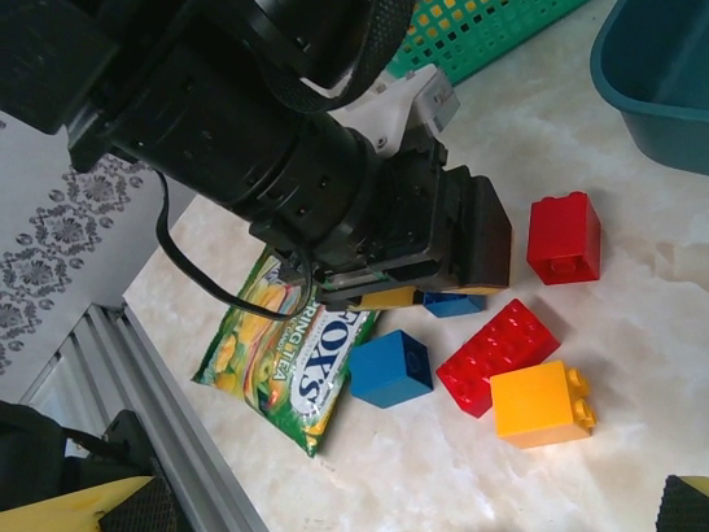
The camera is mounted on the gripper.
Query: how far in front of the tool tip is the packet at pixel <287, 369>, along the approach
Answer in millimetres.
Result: around 231 millimetres
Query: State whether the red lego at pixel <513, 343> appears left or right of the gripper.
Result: right
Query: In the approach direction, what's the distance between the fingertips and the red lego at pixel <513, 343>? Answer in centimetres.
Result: around 17.3 centimetres
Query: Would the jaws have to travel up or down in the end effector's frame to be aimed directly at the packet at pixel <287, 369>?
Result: down
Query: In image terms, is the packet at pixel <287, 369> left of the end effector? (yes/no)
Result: yes
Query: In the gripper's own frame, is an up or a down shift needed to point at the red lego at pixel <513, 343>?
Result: down
